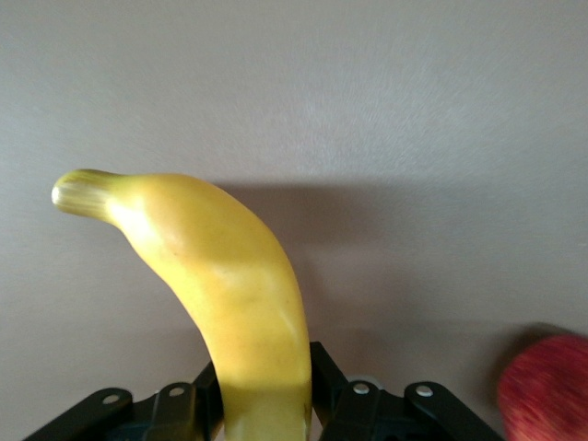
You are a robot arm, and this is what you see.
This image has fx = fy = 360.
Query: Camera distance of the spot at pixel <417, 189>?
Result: Around 15.2 centimeters.
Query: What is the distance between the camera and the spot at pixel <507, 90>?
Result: Around 14.3 centimeters.
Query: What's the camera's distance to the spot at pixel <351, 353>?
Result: Around 16.5 centimeters.
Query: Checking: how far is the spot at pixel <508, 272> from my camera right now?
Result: Around 15.2 centimeters.
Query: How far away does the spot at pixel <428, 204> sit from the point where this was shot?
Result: Around 15.2 centimeters.
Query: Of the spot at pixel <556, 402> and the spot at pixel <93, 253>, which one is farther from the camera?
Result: The spot at pixel <93, 253>.
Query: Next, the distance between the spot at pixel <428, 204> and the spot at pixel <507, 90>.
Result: Around 5.5 centimeters.
